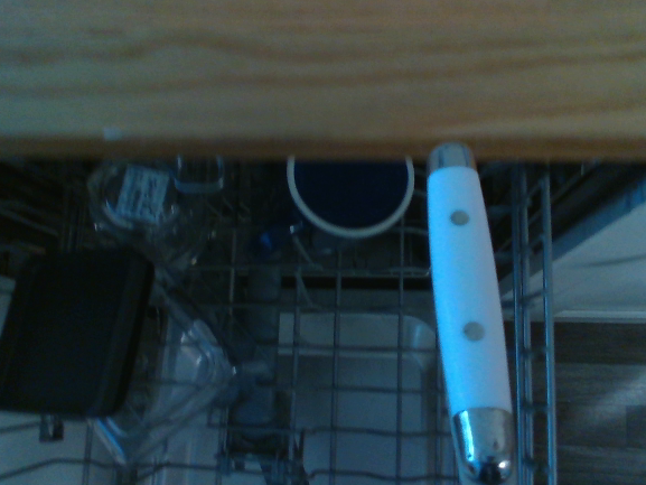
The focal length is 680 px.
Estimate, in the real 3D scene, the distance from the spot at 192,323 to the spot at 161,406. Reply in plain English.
Looks like 55mm.

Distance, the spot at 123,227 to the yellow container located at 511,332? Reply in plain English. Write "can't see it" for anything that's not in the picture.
can't see it

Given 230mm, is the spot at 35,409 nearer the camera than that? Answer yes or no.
no

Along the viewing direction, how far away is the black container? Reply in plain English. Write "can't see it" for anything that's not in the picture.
That's 405mm.

